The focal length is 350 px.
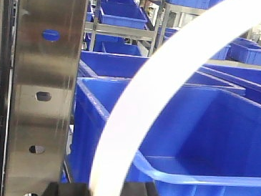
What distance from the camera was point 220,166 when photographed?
718 millimetres

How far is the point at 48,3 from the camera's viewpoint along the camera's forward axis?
24.0 cm

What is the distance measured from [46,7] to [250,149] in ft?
1.64

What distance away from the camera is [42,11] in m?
0.24

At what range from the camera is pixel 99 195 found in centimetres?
9.8

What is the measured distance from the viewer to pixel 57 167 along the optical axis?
0.29 m

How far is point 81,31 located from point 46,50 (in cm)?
2.9

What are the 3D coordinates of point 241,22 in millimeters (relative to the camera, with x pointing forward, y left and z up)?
(95, -28, 19)

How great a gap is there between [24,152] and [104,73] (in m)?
0.89

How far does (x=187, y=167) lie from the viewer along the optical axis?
73.1 cm

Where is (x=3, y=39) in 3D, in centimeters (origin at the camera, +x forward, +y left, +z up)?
(23.5, 8.6, 4.0)

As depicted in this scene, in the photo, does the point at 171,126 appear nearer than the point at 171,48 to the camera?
No

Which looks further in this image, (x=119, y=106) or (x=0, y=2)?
(x=0, y=2)

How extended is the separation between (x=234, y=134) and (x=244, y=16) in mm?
614

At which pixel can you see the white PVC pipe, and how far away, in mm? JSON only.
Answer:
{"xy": [119, 135], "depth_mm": 99}

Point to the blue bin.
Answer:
(210, 175)

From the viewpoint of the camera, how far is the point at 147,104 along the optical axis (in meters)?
0.10

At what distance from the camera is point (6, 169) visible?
276mm

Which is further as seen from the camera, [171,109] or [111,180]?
[171,109]
